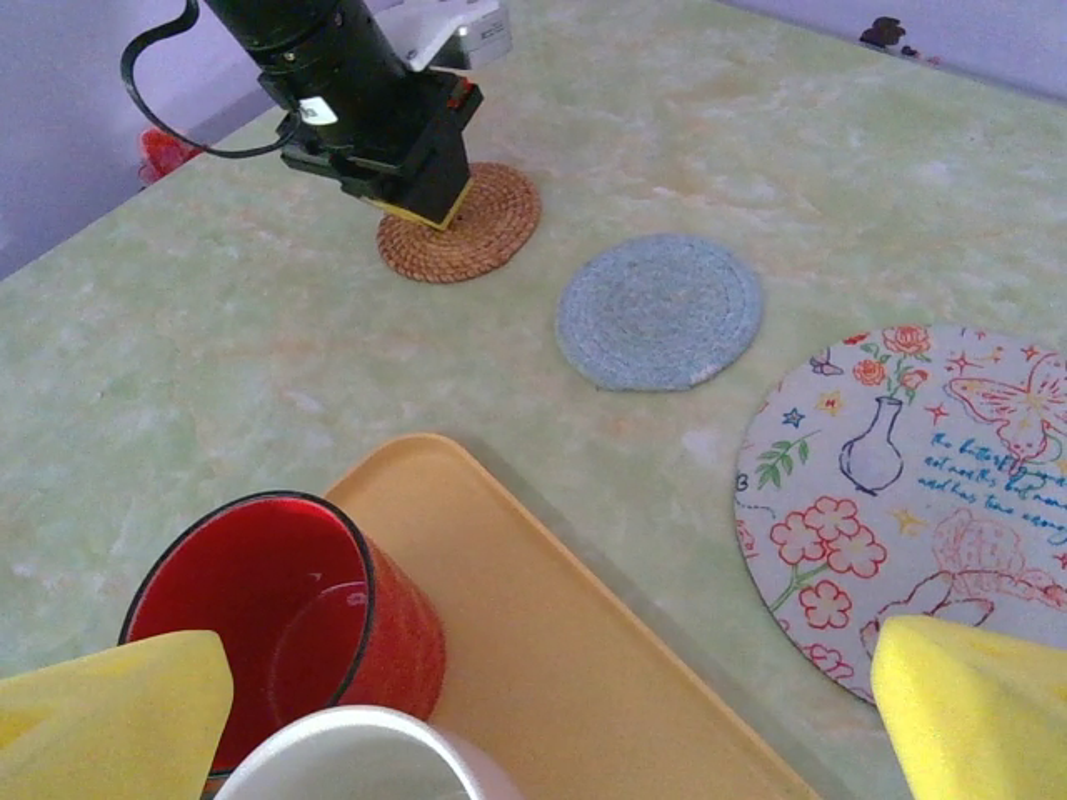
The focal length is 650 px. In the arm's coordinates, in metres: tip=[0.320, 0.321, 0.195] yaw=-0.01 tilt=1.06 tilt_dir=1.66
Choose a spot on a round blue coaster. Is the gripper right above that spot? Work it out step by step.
Round blue coaster: at (659, 310)
Where the gripper would land: (640, 778)
Error right in the image ≈ 0.033 m
Error up in the image ≈ 0.214 m
Image right, in the arm's axes = (cos(yaw), sin(yaw)) = (cos(-0.01), sin(-0.01)) = (1.000, -0.010)
Image up, in the arm's axes = (-sin(yaw), cos(yaw)) = (0.010, 1.000)
Move = error right · image right + error up · image up = 0.033 · (1.000, -0.010) + 0.214 · (0.010, 1.000) = (0.035, 0.214) m
New position = tip + move = (0.320, 0.321) + (0.035, 0.214) = (0.355, 0.535) m
Length of the move = √(0.035² + 0.214²) = 0.217 m
Lined up (within 0.02 m)? 0.217 ≥ 0.02, so no
